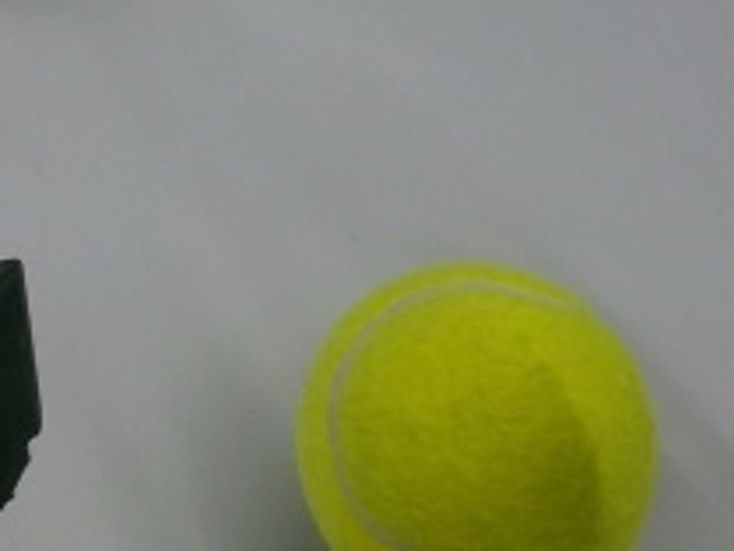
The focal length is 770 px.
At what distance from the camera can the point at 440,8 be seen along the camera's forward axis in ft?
0.841

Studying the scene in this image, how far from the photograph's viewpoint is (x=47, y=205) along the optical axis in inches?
8.06

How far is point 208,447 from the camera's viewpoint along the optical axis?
177mm

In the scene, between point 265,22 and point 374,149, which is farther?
point 265,22

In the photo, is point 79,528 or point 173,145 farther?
point 173,145

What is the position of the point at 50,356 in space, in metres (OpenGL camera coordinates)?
(-0.077, -0.020, -0.184)

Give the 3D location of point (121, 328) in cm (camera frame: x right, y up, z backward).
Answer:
(-6.2, -1.3, -18.9)

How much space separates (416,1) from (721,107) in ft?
0.344

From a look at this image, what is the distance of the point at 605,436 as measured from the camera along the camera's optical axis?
12.2 centimetres

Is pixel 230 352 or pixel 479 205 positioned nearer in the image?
pixel 230 352

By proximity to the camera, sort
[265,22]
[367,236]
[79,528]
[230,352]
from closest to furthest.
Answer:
1. [79,528]
2. [230,352]
3. [367,236]
4. [265,22]

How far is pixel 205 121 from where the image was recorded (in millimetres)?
224

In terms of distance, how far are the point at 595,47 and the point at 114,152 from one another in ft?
0.521

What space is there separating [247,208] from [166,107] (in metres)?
0.045

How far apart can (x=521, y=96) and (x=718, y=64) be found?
71mm

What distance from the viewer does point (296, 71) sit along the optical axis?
0.777ft

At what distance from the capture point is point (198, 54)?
237 mm

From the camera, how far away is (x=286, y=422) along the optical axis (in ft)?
0.596

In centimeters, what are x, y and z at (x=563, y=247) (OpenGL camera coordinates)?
(5.4, 0.8, -21.3)

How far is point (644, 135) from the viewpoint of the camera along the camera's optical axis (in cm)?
23.6

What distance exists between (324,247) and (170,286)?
1.65 inches

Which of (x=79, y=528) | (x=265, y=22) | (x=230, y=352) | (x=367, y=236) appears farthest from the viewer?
(x=265, y=22)

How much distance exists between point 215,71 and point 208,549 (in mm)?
141
